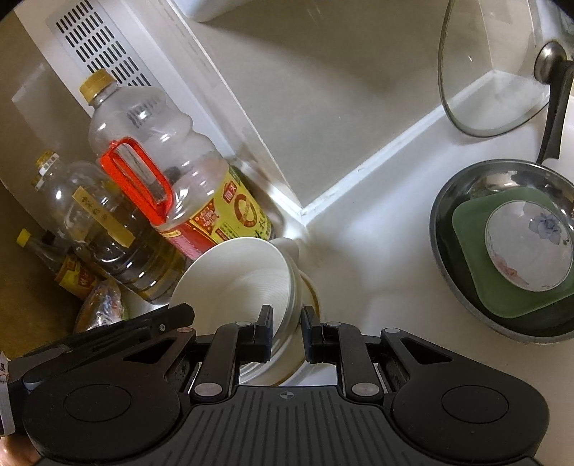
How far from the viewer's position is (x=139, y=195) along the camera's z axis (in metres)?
0.23

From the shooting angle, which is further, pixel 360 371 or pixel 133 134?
pixel 133 134

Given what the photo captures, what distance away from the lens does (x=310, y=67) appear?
0.642 ft

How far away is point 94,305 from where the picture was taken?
35.0 centimetres

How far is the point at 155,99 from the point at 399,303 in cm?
30.3

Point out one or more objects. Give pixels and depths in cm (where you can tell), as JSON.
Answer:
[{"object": "steel pan", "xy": [462, 286], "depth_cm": 18.6}, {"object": "white bowl", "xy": [311, 286]}, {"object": "small flowered dish", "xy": [527, 247]}, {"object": "green plate", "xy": [473, 258], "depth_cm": 20.4}]

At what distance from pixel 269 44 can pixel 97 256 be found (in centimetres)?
32.7

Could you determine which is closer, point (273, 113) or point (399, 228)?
point (273, 113)

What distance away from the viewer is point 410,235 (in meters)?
0.27

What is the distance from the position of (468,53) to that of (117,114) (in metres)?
0.48

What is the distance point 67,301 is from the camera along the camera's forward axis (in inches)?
15.84

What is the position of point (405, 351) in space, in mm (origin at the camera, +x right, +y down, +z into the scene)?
(37, 32, 73)

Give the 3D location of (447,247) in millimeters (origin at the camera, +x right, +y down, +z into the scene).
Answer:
(147, -1, 213)

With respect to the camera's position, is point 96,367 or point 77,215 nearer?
point 96,367

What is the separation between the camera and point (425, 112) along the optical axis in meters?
0.28

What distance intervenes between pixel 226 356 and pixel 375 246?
0.787 ft

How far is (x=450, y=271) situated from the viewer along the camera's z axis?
0.19 meters

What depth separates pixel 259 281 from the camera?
0.19 metres
